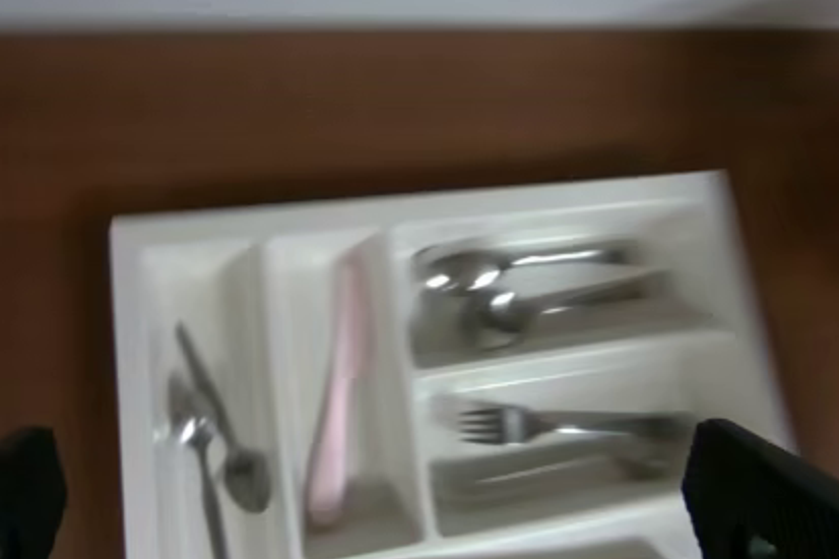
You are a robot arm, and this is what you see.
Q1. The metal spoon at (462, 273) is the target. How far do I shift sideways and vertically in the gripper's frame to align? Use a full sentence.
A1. The in-plane displacement from the gripper axis to the metal spoon at (462, 273) amounts to 6.3 centimetres right and 18.3 centimetres down.

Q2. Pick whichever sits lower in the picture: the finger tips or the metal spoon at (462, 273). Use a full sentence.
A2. In the picture, the finger tips appear lower than the metal spoon at (462, 273).

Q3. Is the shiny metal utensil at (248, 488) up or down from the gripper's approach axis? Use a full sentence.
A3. In the end effector's frame, pointing straight at the shiny metal utensil at (248, 488) requires the gripper to move down.

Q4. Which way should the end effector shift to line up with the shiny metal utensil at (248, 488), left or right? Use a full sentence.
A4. To grasp the shiny metal utensil at (248, 488), the jaws have to slide left.

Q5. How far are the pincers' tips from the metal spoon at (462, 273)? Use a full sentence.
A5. The separation between the fingertips and the metal spoon at (462, 273) measures 41.3 centimetres.

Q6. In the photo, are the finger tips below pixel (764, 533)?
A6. No.

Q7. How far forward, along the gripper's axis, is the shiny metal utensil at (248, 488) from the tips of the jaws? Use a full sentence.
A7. Along the tool axis, the shiny metal utensil at (248, 488) sits beyond the tool tip by 24.6 centimetres.

